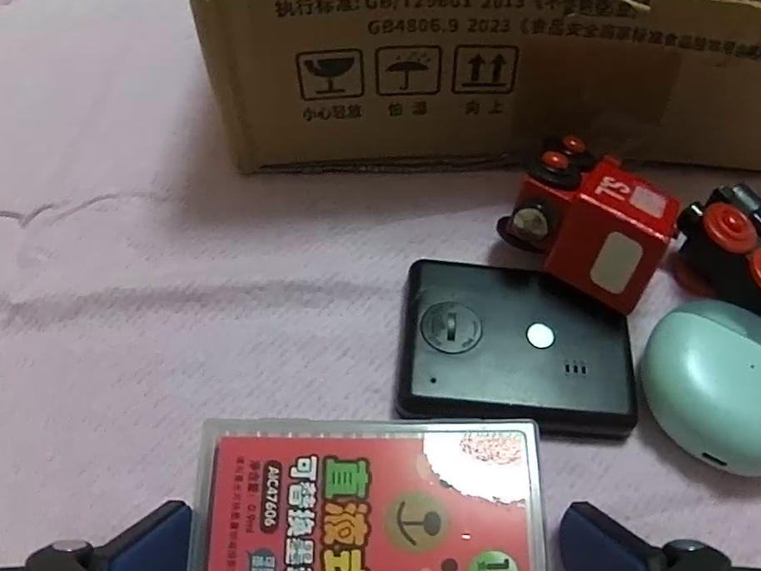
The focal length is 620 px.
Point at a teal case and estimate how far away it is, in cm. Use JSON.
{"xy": [728, 403], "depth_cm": 14.8}
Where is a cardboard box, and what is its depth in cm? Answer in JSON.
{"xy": [554, 78], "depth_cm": 18.0}
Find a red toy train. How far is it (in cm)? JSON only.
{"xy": [595, 228], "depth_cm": 16.1}
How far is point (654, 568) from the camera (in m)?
0.098
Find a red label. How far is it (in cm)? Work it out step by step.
Pixel: (370, 524)
Edges: (210, 524), (541, 524)
Apparent size = 541 − 210 = 331 px
Physical size ≈ 7.9 cm
Depth = focal length × physical size ÷ apparent size = 620 × 7.9 ÷ 331 = 14.8 cm
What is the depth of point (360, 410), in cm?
17.0
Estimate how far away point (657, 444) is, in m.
0.164
